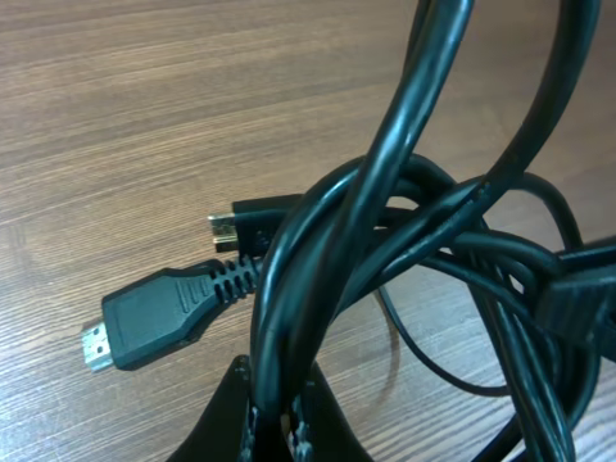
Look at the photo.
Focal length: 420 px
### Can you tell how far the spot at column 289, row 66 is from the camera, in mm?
400 mm

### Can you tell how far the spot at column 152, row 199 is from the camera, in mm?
315 mm

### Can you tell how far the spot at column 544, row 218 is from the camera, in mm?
397 mm

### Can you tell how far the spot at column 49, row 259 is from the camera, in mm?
280 mm

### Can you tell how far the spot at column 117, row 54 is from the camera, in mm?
361 mm

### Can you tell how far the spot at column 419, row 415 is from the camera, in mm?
300 mm

